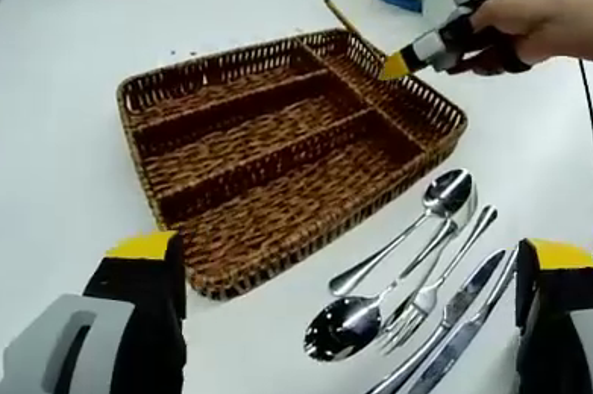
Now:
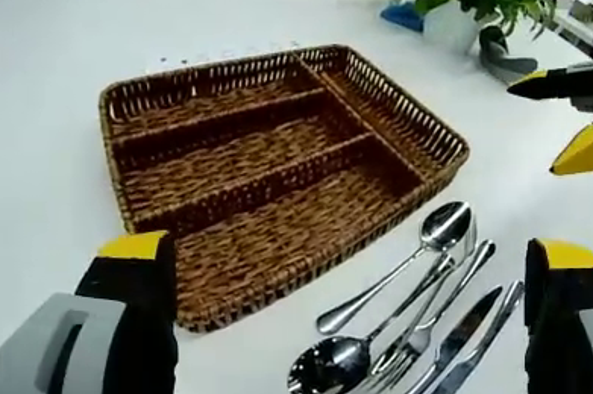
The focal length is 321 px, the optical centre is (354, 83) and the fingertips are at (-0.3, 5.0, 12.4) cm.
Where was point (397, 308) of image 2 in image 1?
[404, 270]
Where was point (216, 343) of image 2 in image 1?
[235, 309]
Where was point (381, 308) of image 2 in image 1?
[389, 270]
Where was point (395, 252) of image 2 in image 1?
[400, 217]
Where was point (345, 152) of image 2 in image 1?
[349, 127]
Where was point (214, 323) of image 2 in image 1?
[234, 288]
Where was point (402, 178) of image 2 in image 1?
[404, 148]
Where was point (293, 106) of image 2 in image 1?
[299, 88]
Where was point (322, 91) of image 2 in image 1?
[325, 72]
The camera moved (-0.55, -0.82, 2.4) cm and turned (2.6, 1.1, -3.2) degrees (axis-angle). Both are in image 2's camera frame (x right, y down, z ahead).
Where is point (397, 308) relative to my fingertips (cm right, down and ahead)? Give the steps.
In image 1: (404, 270)
Lens distortion: too large to triangulate
Depth by eye ≈ 22.1 cm
Right of the camera ≈ 3.7 cm
Down from the camera ≈ 19.1 cm
Offset = (right, down, depth) - fingertips = (3.7, 19.1, 22.1) - (-0.3, 5.0, 12.4) = (4.0, 14.1, 9.7) cm
If I closed now, would that point be between the fingertips? no
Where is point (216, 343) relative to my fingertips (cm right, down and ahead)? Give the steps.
In image 1: (235, 309)
Lens distortion: too large to triangulate
Depth by eye ≈ 15.6 cm
Right of the camera ≈ -9.9 cm
Down from the camera ≈ 18.6 cm
Offset = (right, down, depth) - fingertips = (-9.9, 18.6, 15.6) - (-0.3, 5.0, 12.4) = (-9.6, 13.6, 3.2) cm
If I closed now, would that point be between the fingertips? no
